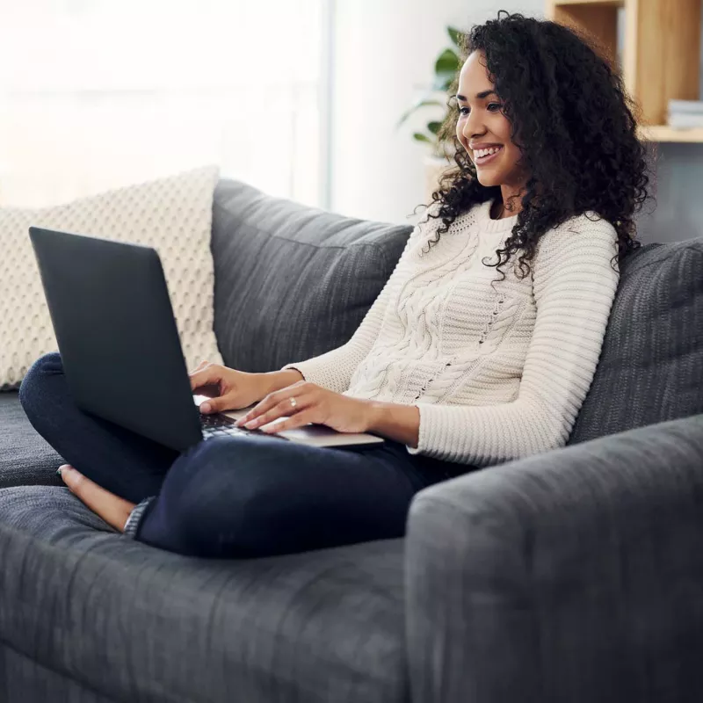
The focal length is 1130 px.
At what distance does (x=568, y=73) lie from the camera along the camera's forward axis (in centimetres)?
169

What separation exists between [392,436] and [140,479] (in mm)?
352

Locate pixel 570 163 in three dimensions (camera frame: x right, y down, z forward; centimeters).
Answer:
(32, -28, 166)

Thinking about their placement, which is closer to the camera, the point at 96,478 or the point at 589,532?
the point at 589,532

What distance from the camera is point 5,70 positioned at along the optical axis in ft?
11.2

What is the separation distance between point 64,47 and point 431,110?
119 centimetres

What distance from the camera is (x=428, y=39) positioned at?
12.2 feet

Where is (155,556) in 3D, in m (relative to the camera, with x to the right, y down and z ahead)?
(-0.23, 0.24, 1.34)

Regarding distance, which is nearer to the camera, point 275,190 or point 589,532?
point 589,532

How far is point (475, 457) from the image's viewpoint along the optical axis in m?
1.51

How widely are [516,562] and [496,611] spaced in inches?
1.9

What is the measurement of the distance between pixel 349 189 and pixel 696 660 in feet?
10.1

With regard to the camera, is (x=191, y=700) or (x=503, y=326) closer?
(x=191, y=700)

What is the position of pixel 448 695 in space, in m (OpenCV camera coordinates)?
(0.09, 0.32, 1.04)

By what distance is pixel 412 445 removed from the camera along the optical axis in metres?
1.50

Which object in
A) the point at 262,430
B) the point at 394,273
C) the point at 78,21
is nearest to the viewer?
the point at 262,430

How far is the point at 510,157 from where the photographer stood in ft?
5.60

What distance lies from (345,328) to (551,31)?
66 centimetres

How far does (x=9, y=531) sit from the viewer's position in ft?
4.90

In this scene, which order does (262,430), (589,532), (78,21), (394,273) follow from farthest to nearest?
(78,21)
(394,273)
(262,430)
(589,532)

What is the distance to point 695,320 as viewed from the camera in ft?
4.82

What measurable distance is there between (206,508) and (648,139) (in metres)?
1.48

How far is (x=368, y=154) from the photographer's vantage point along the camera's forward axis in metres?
4.02
